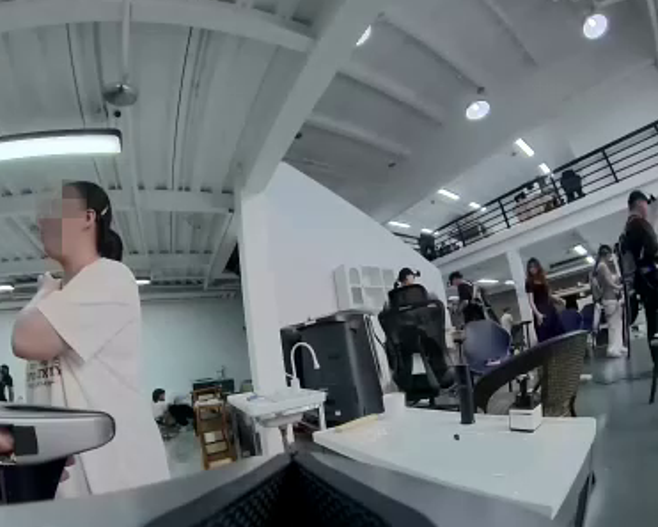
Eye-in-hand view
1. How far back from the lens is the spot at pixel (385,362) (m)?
2.20 m
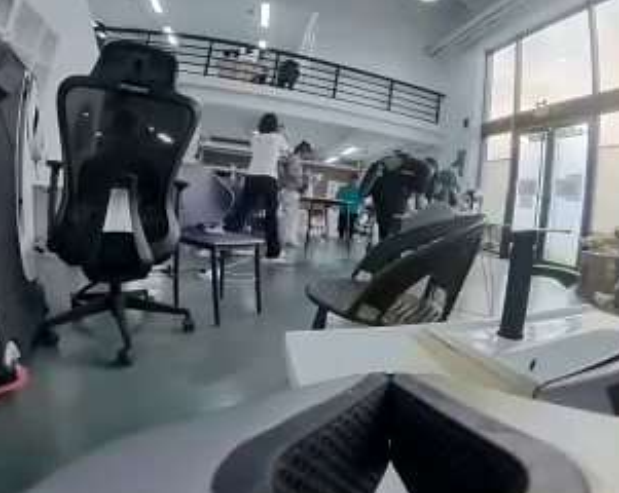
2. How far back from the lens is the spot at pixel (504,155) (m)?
4.85 m
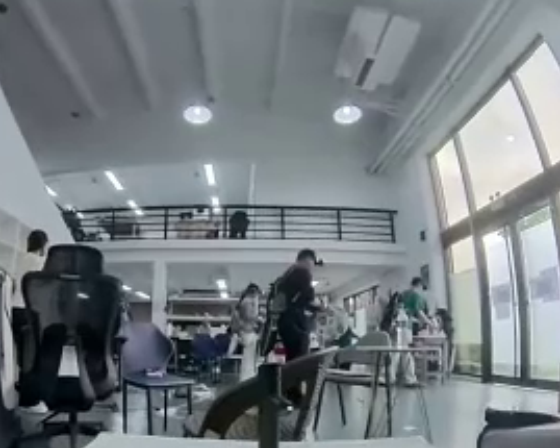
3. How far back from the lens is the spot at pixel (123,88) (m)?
6.43 m
